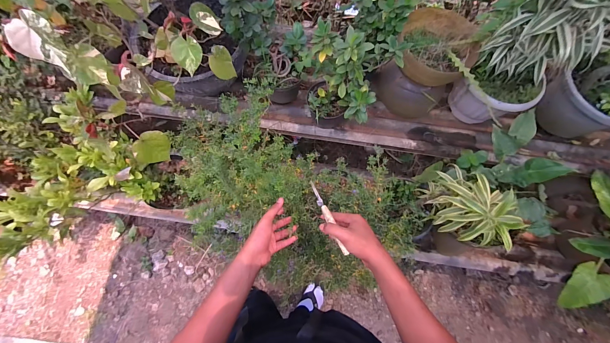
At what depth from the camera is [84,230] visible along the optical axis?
5.201 feet

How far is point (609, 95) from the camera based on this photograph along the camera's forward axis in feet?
2.742

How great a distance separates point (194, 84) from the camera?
0.915m

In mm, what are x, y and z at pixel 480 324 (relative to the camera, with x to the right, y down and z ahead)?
(940, 822, 1389)

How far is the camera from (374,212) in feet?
2.337

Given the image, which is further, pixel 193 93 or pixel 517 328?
pixel 517 328

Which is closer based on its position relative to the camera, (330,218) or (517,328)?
(330,218)

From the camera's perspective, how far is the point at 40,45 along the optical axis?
427 millimetres

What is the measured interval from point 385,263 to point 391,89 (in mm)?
758

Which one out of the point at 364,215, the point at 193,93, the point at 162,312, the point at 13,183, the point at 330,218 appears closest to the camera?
the point at 330,218

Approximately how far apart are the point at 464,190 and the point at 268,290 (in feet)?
3.850

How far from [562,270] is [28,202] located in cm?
188.5

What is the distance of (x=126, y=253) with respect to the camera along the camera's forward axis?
60.30 inches

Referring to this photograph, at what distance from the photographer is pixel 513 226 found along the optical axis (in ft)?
1.695

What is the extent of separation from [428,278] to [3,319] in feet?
7.995

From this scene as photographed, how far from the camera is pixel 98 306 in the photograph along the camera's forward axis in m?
1.475

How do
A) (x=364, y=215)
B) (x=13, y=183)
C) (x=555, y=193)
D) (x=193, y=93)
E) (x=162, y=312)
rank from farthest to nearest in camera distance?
(x=162, y=312) → (x=555, y=193) → (x=13, y=183) → (x=193, y=93) → (x=364, y=215)

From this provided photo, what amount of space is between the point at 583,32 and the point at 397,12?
43.9 centimetres

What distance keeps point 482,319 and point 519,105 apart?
1.200 meters

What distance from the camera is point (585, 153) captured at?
1008mm

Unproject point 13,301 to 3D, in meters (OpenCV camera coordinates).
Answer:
(-1.687, 0.749, 1.497)

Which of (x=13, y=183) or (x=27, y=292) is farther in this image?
(x=27, y=292)

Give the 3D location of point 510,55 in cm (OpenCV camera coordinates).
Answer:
(57.6, -32.5, 72.5)
